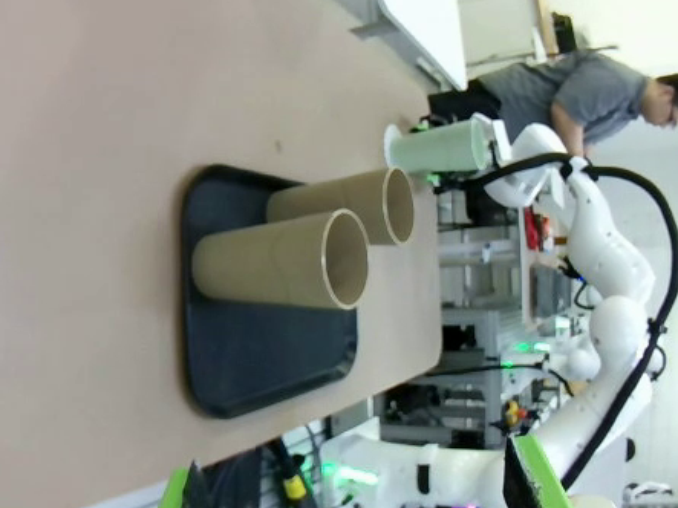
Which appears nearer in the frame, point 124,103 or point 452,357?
point 124,103

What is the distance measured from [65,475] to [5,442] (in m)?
0.065

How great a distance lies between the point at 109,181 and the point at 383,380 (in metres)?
0.607

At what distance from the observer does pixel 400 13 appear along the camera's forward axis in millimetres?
1026

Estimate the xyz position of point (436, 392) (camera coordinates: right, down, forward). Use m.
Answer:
(0.534, 0.753, 2.934)

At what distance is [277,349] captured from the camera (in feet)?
2.139

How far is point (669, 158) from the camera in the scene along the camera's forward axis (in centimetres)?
413.9

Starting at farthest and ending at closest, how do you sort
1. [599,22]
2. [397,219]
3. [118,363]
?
[599,22] → [397,219] → [118,363]

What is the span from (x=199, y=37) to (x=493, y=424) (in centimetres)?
238.3

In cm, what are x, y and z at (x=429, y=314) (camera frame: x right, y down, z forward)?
(18.3, 12.2, 111.3)

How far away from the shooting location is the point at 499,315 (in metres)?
2.725

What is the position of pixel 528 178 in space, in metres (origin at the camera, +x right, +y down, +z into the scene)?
(0.385, -0.153, 1.078)

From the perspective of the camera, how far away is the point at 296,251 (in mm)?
462

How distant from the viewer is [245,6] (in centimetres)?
60.4

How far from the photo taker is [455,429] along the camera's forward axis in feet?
9.130

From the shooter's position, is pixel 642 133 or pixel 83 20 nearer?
pixel 83 20

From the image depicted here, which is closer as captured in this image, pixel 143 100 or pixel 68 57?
pixel 68 57

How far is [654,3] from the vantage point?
141.89 inches

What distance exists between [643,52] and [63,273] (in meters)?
4.480

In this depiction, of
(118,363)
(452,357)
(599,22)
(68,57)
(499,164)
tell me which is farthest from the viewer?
(599,22)

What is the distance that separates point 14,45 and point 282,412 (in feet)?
1.646

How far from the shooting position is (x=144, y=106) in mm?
475

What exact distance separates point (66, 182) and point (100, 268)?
0.077m
